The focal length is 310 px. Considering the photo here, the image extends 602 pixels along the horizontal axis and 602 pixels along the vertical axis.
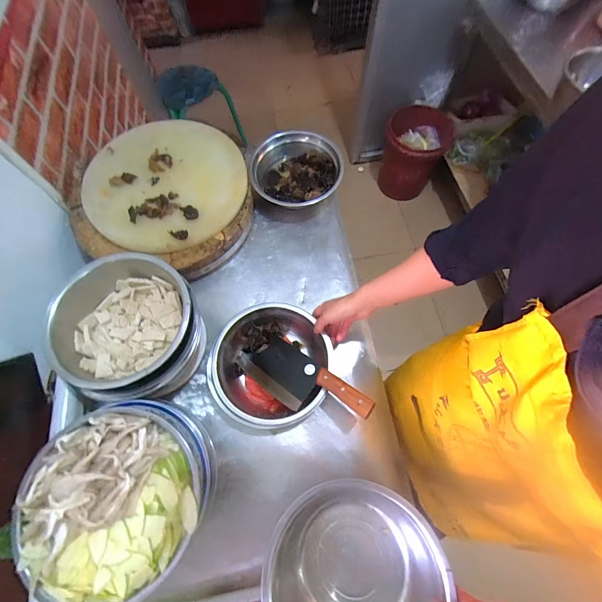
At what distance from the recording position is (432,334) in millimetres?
1337

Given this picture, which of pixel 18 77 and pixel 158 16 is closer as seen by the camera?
pixel 18 77

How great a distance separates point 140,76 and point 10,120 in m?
0.761

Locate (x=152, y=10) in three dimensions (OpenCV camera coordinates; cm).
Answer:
(-97.6, -191.4, 203.5)

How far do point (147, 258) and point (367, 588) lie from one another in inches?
24.79

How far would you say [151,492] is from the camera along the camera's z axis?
41.8cm

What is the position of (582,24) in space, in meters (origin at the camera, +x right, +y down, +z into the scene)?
(1.248, -1.226, 1.370)

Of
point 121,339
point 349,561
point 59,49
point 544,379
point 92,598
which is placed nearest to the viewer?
point 544,379

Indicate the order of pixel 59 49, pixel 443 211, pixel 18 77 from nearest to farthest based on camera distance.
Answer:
pixel 18 77 < pixel 59 49 < pixel 443 211

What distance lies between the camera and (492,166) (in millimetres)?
1602

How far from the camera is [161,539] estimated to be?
40.0 centimetres

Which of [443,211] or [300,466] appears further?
[443,211]

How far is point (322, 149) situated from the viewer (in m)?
0.817

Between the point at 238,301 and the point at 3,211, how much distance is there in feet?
1.677

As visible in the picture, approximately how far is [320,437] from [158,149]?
75.0 centimetres

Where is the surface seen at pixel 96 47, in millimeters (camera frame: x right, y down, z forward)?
(-613, -760, 926)

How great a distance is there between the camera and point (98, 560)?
14.90 inches

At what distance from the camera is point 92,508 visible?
0.377m

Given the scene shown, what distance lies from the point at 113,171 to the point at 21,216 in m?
0.209

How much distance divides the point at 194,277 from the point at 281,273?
20.4 cm

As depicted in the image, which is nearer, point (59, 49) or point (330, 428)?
point (330, 428)

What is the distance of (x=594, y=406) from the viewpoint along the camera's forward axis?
0.197m

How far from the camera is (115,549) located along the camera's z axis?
0.388m
